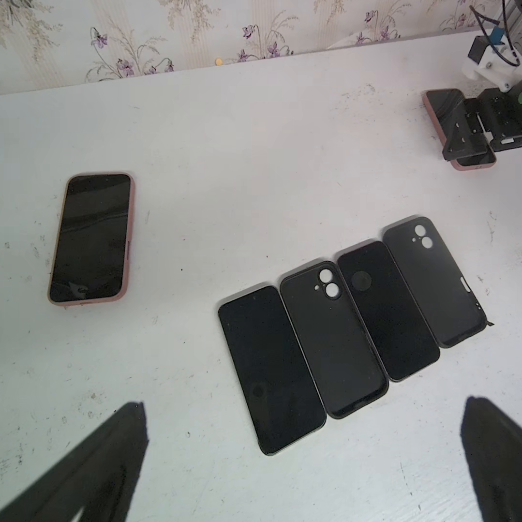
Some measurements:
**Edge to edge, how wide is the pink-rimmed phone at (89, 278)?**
0.077 meters

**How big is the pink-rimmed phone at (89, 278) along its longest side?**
0.150 meters

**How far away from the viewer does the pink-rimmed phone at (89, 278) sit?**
0.349 meters

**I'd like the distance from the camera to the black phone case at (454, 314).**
0.396 meters

